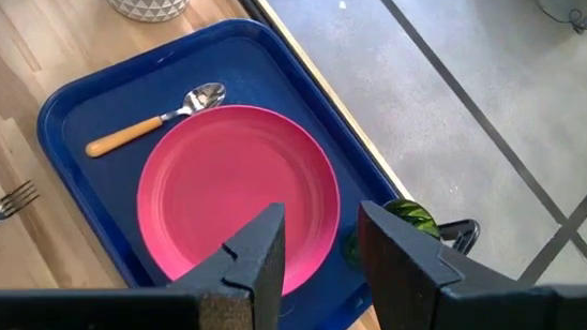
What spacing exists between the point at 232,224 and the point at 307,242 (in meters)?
0.100

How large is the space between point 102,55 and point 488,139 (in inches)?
73.12

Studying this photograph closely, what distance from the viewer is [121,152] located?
1.463ft

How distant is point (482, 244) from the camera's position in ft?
5.237

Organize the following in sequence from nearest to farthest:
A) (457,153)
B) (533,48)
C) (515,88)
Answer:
(457,153)
(515,88)
(533,48)

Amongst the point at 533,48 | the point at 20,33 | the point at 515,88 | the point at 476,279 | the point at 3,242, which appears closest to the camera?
the point at 476,279

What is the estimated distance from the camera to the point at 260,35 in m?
0.548

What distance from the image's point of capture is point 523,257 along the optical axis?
1639 mm

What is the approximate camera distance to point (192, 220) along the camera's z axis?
437 millimetres

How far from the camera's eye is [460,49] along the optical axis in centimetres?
196.3

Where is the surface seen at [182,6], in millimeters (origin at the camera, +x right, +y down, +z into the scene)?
(-170, -242, 523)

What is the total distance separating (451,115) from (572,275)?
38.10 inches

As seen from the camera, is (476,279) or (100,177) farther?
(100,177)

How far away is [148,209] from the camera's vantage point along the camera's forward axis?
407 mm

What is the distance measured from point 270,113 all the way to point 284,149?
55 millimetres

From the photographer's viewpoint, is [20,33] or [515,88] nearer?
[20,33]

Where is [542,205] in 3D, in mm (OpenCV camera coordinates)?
(1279, 206, 1778)

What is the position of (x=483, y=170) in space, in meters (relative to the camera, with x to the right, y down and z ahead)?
(0.952, 0.029, 1.736)

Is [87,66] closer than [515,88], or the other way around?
[87,66]

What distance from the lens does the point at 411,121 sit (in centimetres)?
170.4

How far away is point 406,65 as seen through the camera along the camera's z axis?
1808 mm

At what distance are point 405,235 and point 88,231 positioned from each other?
42.9 cm

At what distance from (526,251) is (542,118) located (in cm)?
82.3
